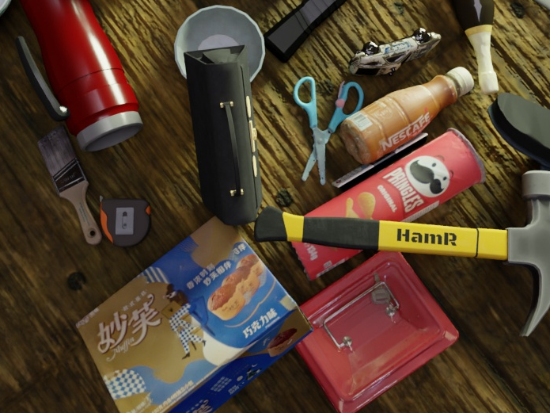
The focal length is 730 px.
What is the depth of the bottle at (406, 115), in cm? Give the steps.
Opposite edges: (346, 148), (471, 74)
True span parallel to the image plane ≈ 17.0 cm
Span in the image = sqrt((471 - 346)^2 + (148 - 74)^2) = 145 px
Depth = focal length * true span / span in the image = 730 * 17.0 / 145 = 85.6 cm
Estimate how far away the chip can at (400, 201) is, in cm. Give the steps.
Opposite edges: (296, 253), (475, 150)
True span parallel to the image plane ≈ 23.6 cm
Span in the image = sqrt((475 - 296)^2 + (253 - 150)^2) = 207 px
Depth = focal length * true span / span in the image = 730 * 23.6 / 207 = 83.2 cm
